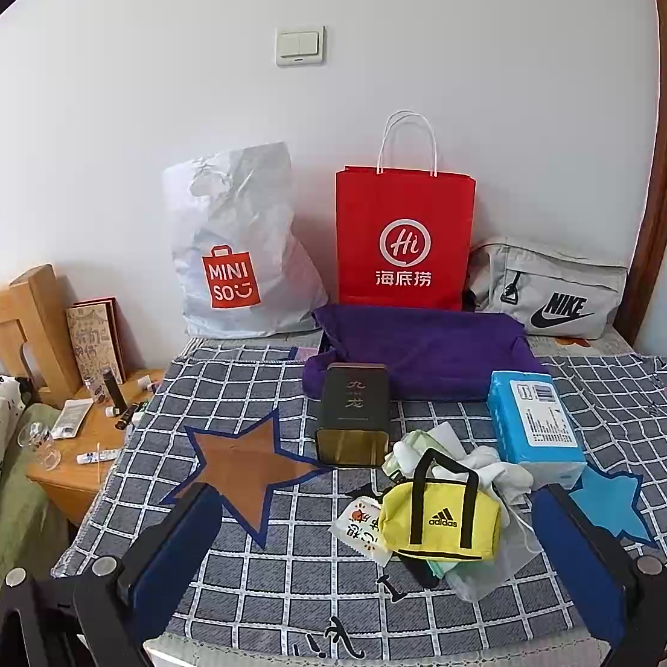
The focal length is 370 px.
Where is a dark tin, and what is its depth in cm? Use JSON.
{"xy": [354, 414], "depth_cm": 39.8}
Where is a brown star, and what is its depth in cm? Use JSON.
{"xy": [245, 468], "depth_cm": 40.2}
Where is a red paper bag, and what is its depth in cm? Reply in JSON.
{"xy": [405, 239], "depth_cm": 58.6}
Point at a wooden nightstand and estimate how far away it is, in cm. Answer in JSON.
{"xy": [82, 438], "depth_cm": 61.4}
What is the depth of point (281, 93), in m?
0.509
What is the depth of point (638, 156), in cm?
57.9
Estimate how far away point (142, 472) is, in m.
0.370
